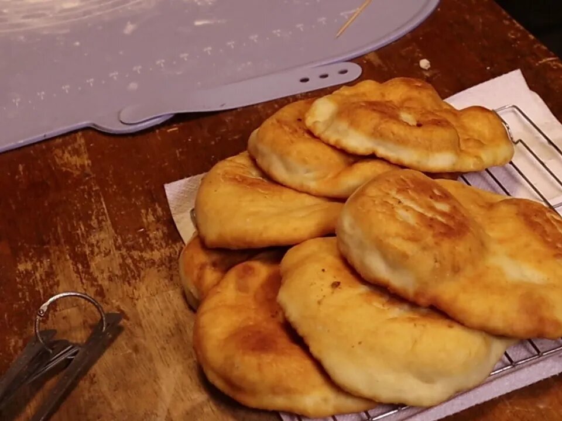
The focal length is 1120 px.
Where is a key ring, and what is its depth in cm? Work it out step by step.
Position in the image: (57, 297)
Endpoints: (34, 322), (98, 303)
Apparent span = sqrt((98 - 34)^2 + (322 - 303)^2) = 67 px
Actual span: about 4.1 cm
Depth = focal length * actual span / apparent span = 1120 * 4.1 / 67 = 68.5 cm
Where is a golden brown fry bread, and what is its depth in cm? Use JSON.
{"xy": [469, 253], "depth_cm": 62.1}
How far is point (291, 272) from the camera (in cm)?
62.9
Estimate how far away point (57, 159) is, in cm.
84.1
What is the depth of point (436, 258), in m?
0.605
